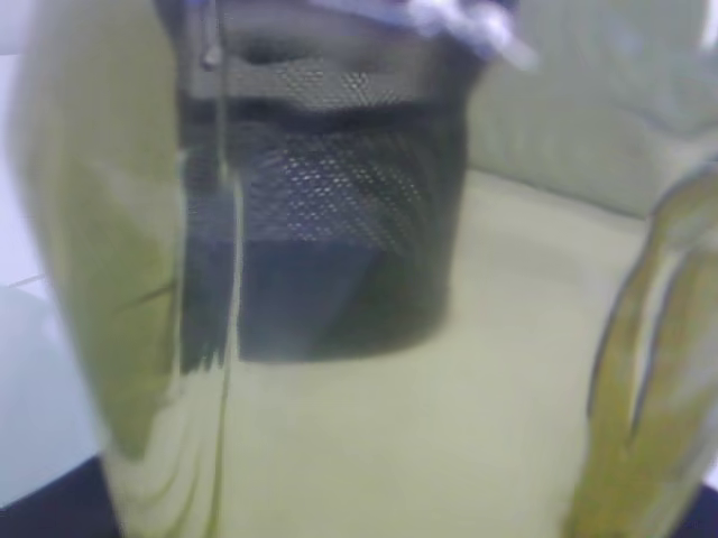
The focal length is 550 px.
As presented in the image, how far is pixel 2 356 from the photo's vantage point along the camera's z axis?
209mm

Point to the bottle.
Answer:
(370,450)

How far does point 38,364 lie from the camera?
0.679 feet

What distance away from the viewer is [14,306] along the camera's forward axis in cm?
24.2

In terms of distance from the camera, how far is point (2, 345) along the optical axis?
0.215 m

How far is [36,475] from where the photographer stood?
0.164 meters

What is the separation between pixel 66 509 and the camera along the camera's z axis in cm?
6.7

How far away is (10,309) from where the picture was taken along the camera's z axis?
0.786 feet

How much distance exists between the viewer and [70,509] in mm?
67
